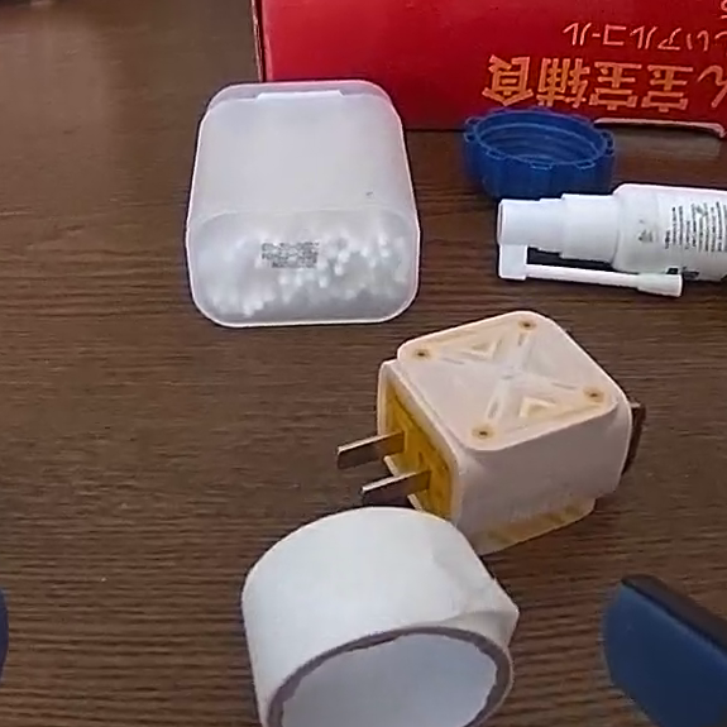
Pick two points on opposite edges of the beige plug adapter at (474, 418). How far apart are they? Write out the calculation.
Real size ≈ 5.9 cm
Edge pixels: (380, 373), (615, 487)
Apparent size = √((615 − 380)² + (487 − 373)²) = 261 px
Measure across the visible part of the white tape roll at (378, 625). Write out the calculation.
Real size ≈ 4.4 cm
Edge pixels: (250, 656), (516, 610)
Apparent size = √((516 − 250)² + (656 − 610)²) = 270 px
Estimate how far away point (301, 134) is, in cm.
27.8
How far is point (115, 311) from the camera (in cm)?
28.1
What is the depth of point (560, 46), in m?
0.346
